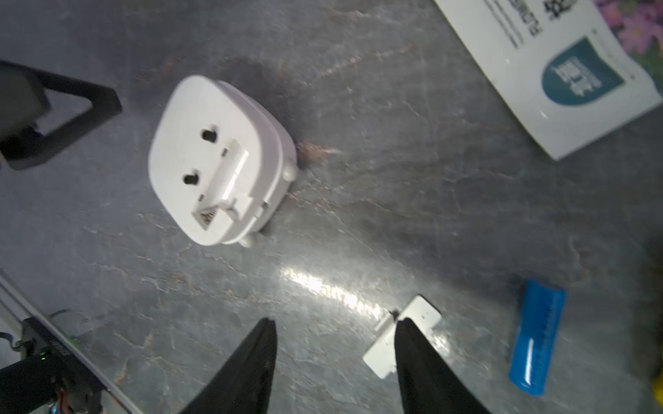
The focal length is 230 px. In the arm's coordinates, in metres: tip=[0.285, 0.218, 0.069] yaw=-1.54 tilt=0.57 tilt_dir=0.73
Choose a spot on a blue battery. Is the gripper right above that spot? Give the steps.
Blue battery: pixel (544, 298)
Spot straight below the gripper: (369, 282)
Offset right in the image ≈ 0.084 m
Offset up in the image ≈ 0.009 m (measured in the arm's xy plane; from this camera angle, the point appears below the landing spot)
Image right, in the arm's axes = (cos(yaw), sin(yaw)) = (cos(-1.54), sin(-1.54)) = (0.031, -1.000)
Image up, in the arm's axes = (-sin(yaw), cos(yaw)) = (1.000, 0.031)
Move = offset right * image right + offset up * image up = 0.084 * (0.031, -1.000) + 0.009 * (1.000, 0.031) = (0.012, -0.084) m
Goal = tip + move = (0.285, 0.218) + (0.012, -0.084) = (0.297, 0.134) m
Distance to move = sqrt(0.012^2 + (-0.084)^2) = 0.085 m
Lined up (within 0.02 m)? 0.085 >= 0.02, so no
